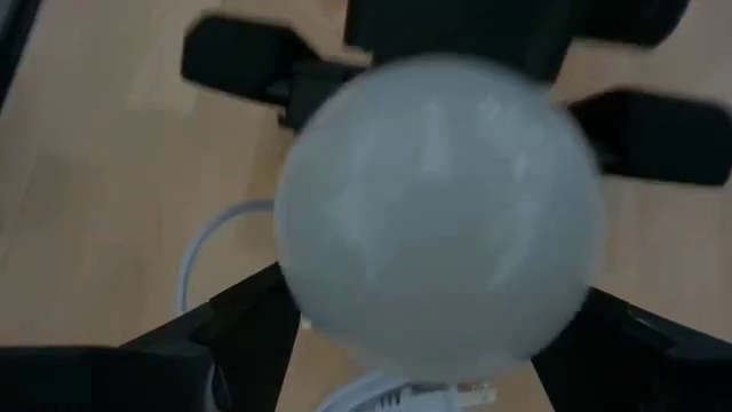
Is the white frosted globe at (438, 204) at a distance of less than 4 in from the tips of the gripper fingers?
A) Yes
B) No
A) Yes

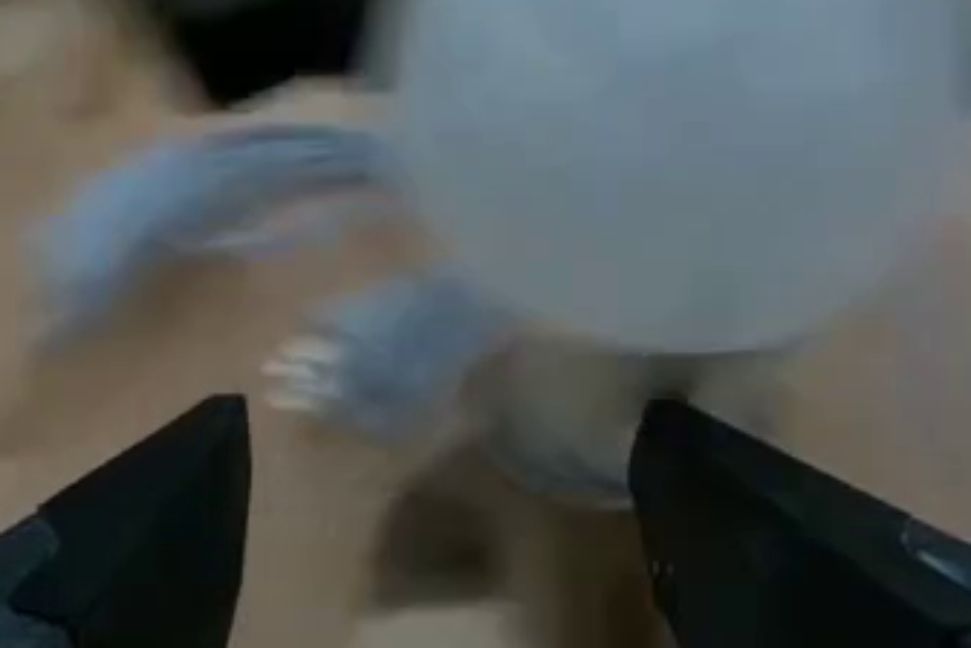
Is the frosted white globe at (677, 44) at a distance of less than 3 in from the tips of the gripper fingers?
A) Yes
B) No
A) Yes

